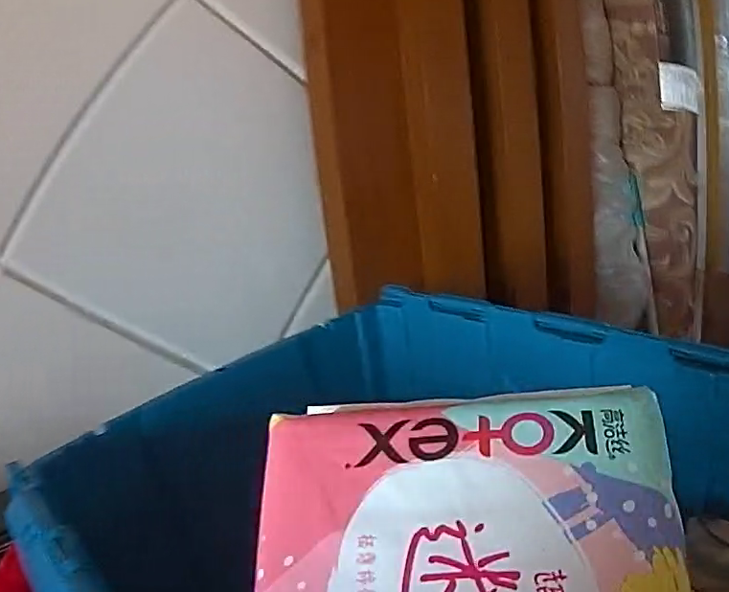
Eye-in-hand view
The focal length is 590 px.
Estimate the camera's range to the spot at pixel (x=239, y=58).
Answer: 76.2 cm
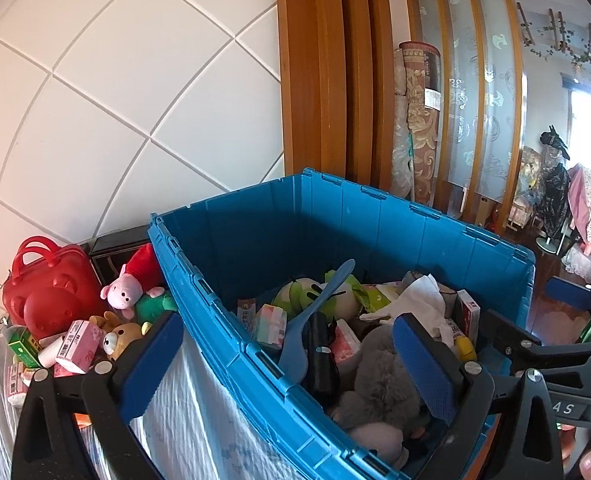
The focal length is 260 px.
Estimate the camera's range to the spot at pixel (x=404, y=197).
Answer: 113.6 cm
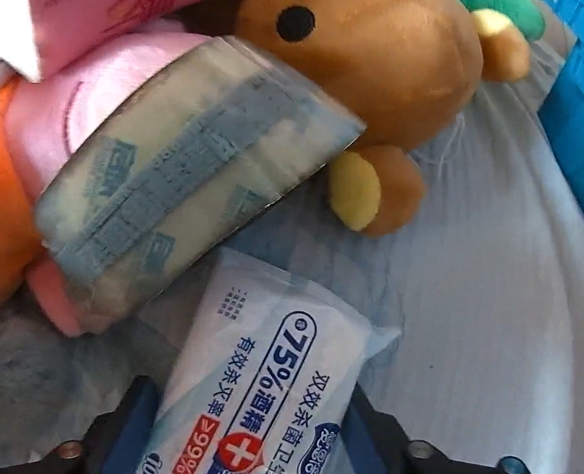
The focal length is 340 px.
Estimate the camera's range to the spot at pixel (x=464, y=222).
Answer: 14.2 cm
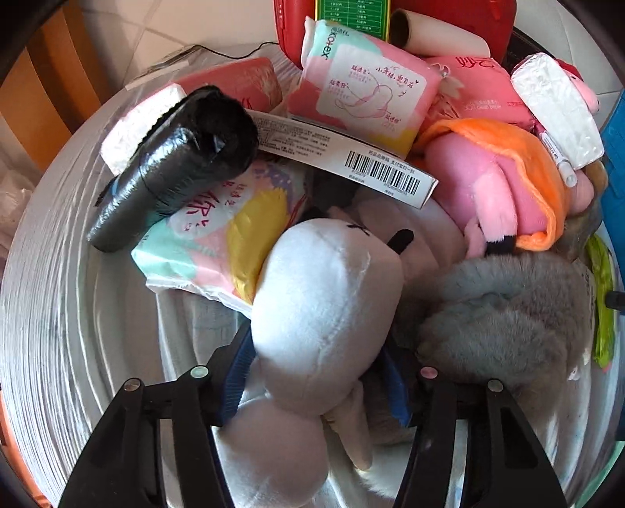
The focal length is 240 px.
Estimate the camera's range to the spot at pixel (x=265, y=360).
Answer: 9.3 cm
